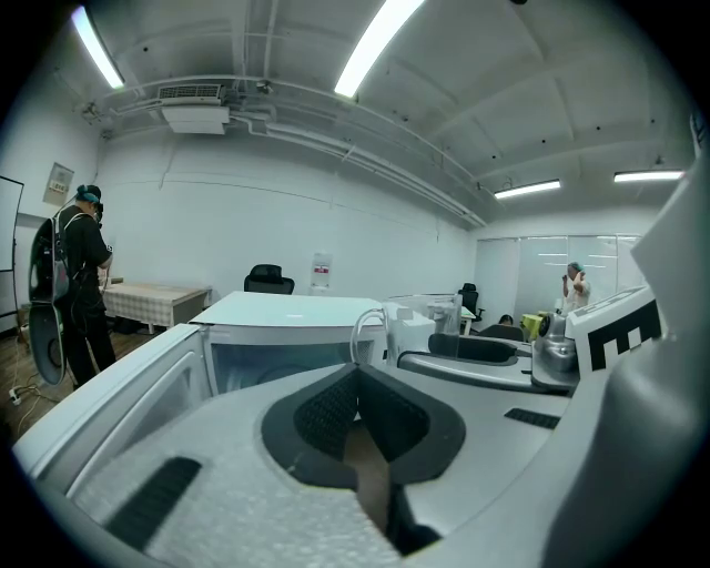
the surface at (344, 245)–the surface at (265, 193) distance - 1.4 metres
depth to the surface at (344, 245) - 2.6 metres
farther target (the surface at (469, 266), the surface at (269, 170)) - The surface at (469, 266)
the surface at (251, 266) distance to camera - 2.0 metres
distance between the surface at (263, 196) and the surface at (269, 170) - 0.4 metres
lens-to-surface at (265, 193) distance - 2.0 metres
depth to the surface at (266, 291) - 1.4 metres
point-to-point distance the surface at (251, 266)–the surface at (266, 291) - 0.9 metres
